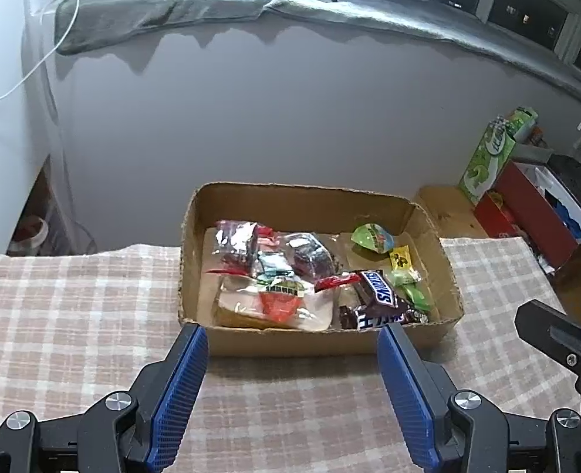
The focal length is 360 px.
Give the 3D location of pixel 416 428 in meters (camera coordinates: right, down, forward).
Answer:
(0.032, 0.049, 0.079)

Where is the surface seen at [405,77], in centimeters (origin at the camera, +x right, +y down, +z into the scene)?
(25.3, -35.1, 71.7)

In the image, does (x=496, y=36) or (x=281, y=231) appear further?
(x=496, y=36)

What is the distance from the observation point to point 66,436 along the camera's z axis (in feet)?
0.21

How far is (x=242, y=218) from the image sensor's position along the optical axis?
40.0 cm

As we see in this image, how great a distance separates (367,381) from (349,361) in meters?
0.03

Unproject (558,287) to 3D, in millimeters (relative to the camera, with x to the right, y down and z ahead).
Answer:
(726, 138, 775)

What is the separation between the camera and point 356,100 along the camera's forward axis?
744 millimetres

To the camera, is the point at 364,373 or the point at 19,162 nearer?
the point at 364,373

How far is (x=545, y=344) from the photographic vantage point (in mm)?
114

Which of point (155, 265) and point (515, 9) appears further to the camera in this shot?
point (515, 9)

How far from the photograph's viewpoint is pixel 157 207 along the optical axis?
33.27 inches

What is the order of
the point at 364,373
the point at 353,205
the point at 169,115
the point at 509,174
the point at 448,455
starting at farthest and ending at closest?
the point at 509,174, the point at 169,115, the point at 353,205, the point at 364,373, the point at 448,455

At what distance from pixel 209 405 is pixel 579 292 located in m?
1.04

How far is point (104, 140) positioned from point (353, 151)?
573mm

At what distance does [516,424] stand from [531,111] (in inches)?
40.02

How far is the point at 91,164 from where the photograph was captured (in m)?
0.72

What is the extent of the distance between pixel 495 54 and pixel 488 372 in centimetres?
74.9

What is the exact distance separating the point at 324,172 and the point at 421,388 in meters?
0.81

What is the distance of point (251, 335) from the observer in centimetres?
26.7

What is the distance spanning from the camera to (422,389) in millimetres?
84

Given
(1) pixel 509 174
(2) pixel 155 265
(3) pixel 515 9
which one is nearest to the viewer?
(2) pixel 155 265

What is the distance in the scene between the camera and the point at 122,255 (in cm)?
35.7
